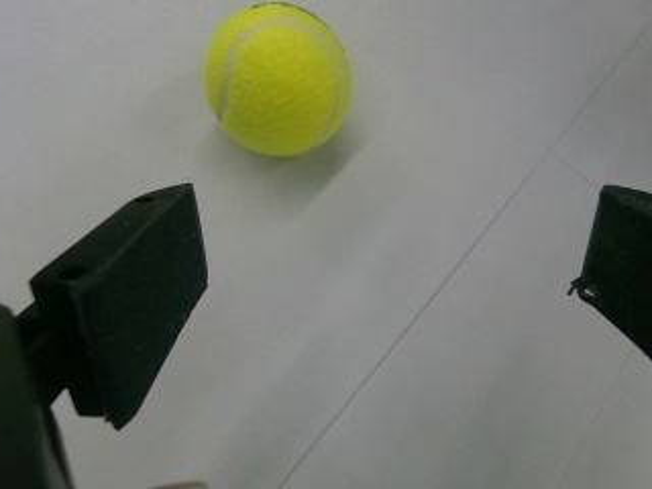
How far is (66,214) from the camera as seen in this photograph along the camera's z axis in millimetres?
213

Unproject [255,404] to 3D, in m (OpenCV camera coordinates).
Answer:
(-0.029, 0.067, 0.187)

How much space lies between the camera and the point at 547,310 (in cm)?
21.0

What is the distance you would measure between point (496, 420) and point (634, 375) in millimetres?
76

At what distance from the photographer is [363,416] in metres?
0.187

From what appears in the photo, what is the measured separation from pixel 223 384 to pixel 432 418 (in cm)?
9.1

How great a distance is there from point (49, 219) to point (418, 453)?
0.194 metres

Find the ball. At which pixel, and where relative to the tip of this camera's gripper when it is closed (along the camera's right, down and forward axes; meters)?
[278, 80], offset (-0.033, -0.061, 0.071)

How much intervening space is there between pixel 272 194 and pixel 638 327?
0.173 metres

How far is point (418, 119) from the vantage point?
0.806ft

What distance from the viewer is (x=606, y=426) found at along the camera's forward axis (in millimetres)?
191

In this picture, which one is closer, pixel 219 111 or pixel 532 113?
pixel 219 111

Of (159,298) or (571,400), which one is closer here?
(159,298)

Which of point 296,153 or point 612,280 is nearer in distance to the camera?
point 612,280

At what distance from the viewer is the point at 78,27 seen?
0.836ft

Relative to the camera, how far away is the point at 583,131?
25.1 cm

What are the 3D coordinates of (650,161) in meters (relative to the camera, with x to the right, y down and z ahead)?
(0.195, -0.050, 0.247)

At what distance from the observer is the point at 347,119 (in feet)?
0.796
